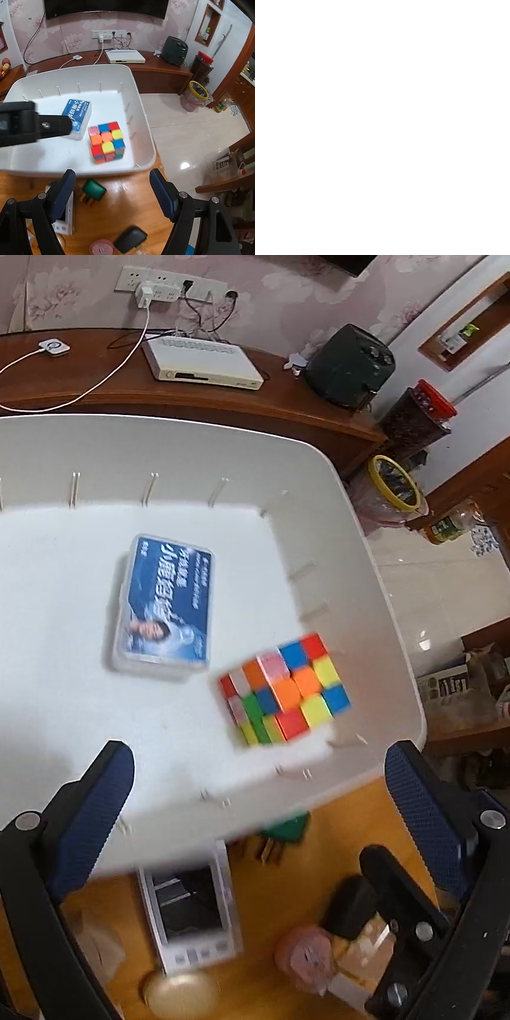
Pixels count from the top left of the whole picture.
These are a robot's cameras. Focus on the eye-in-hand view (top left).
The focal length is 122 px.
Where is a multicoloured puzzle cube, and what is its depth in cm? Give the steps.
Location: (107, 143)
Edge pixels: (91, 146), (123, 138)
Span in the image = √((123 − 91)² + (146 − 138)²) = 33 px
Physical span ≈ 5.1 cm
Distance from the camera = focal length × physical span ÷ span in the image = 122 × 5.1 ÷ 33 = 18.9 cm
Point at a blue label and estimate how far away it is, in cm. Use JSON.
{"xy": [77, 116], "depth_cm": 23.3}
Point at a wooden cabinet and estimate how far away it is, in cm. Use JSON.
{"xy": [150, 65], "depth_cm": 89.0}
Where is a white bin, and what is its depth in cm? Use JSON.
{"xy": [142, 110], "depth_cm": 18.5}
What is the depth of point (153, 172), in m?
0.098
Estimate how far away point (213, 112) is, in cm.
120.4
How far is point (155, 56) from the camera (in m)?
0.989
